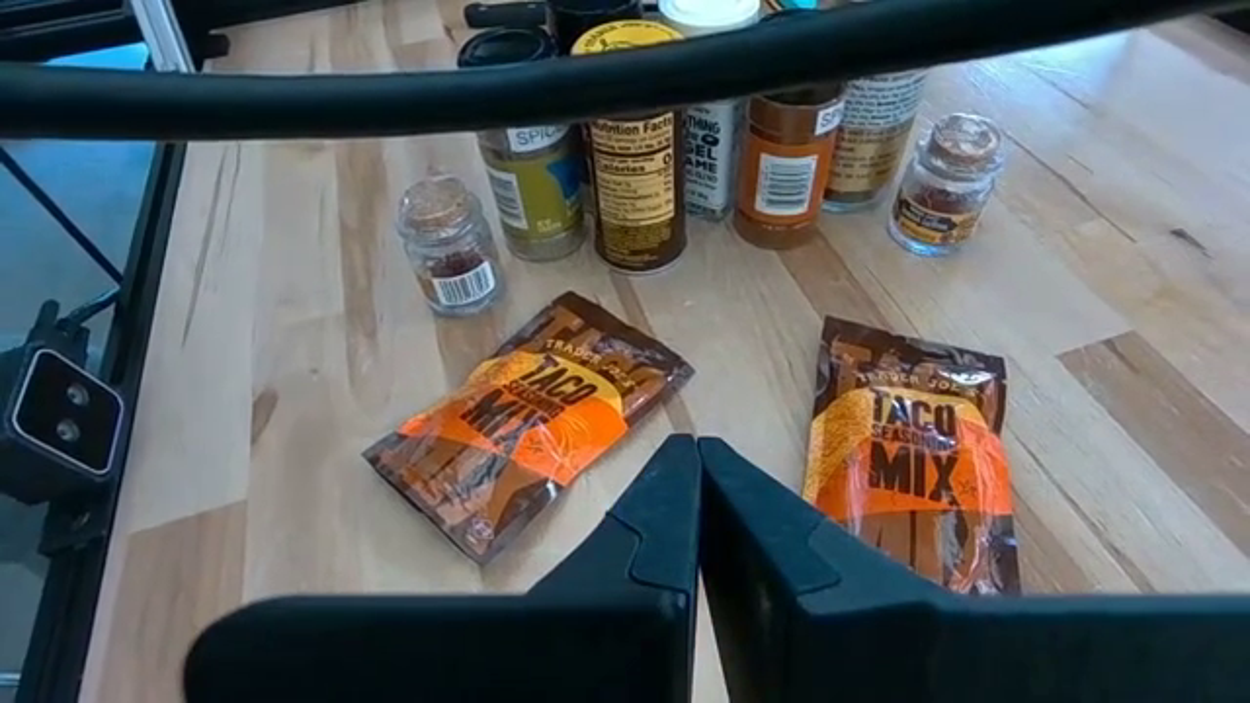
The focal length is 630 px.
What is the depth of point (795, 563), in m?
0.063
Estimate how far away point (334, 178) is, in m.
0.390
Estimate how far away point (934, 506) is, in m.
0.223
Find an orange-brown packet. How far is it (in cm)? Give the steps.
Location: (909, 481)
Opposite edges: (808, 444), (1006, 469)
Size in the image = sqrt((1006 - 808)^2 + (469 - 444)^2) = 200 px
True size ≈ 7.5 cm
Distance = focal length * true size / size in the image = 630 * 7.5 / 200 = 23.6 cm
